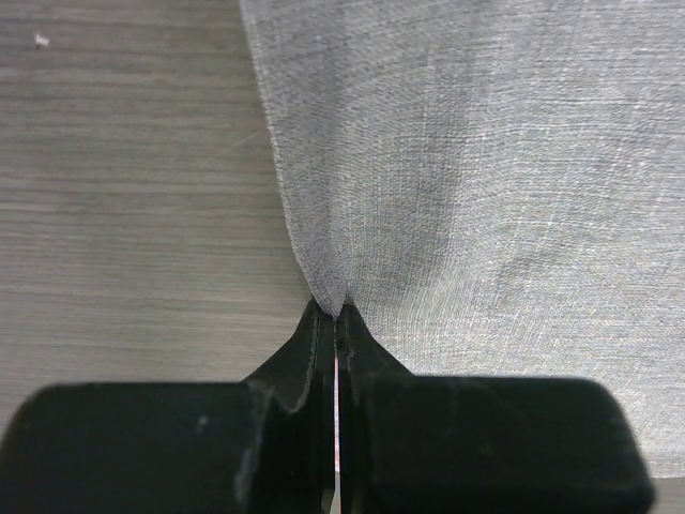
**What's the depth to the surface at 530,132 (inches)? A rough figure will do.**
Its depth is about 4 inches.

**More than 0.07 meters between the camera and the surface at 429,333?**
yep

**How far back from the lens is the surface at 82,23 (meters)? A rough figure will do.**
Estimated at 0.10 meters.

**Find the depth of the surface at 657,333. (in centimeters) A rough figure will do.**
I'd say 15 centimeters.

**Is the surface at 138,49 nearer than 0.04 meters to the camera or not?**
nope

